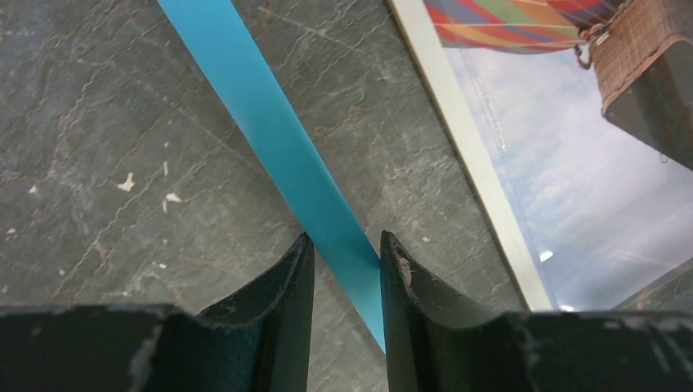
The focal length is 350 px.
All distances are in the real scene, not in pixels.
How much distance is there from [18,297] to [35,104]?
10.9cm

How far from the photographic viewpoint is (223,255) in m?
0.214

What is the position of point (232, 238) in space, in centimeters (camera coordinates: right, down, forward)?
(-7.2, 2.5, 21.3)

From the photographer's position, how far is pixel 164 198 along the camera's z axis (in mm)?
201

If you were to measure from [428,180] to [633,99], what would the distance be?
0.508 feet

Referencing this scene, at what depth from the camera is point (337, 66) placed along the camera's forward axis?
0.668 feet

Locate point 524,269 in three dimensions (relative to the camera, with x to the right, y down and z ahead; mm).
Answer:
(124, 52, 253)

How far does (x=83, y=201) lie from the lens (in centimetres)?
19.4

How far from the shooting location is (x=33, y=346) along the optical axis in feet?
0.105

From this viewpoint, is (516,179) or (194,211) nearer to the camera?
(194,211)

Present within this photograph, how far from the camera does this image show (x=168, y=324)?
33 mm

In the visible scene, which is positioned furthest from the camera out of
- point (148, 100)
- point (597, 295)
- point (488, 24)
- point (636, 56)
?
point (597, 295)

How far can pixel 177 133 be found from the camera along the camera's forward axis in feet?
0.641

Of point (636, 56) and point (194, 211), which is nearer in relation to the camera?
point (194, 211)

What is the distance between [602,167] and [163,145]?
0.938ft

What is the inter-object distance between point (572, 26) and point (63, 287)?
34.5 cm

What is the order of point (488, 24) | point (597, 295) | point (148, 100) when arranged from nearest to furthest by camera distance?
point (148, 100)
point (488, 24)
point (597, 295)

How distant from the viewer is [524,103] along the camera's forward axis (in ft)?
0.739

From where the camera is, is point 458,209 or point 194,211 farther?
point 458,209

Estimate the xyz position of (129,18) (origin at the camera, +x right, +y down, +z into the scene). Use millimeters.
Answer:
(-114, -92, 180)

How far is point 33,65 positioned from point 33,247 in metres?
0.097

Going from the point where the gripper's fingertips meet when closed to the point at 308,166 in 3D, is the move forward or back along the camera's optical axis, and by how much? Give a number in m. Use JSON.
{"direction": "back", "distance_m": 0.029}

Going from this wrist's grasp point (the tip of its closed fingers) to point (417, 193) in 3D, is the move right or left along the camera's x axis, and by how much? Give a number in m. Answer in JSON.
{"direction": "right", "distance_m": 0.044}

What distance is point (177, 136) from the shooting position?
0.196 metres

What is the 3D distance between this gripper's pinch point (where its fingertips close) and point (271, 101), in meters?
0.066

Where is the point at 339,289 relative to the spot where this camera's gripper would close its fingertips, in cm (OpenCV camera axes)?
(-0.6, 4.2, 8.4)

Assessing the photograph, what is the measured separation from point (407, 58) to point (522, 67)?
0.245ft
